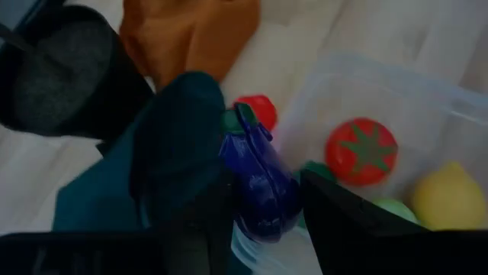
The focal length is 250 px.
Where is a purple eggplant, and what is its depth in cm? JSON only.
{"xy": [259, 183], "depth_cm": 9.4}
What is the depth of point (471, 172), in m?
0.205
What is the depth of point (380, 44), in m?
0.252
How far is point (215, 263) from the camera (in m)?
0.068
